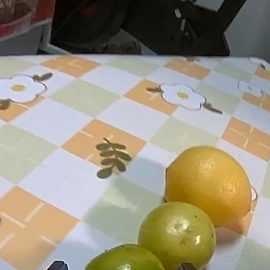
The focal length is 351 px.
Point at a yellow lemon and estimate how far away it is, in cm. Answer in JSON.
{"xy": [208, 186], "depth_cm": 22.1}
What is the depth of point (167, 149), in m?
0.310
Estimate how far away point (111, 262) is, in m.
0.170
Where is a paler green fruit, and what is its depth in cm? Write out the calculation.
Position in the image: (177, 238)
Edges: (154, 208), (205, 266)
Size in pixels = √((205 − 154)² + (266 − 208)²) = 77 px
True size ≈ 4.6 cm
Depth = focal length × true size ÷ size in pixels = 351 × 4.6 ÷ 77 = 21.0 cm
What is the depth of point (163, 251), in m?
0.193
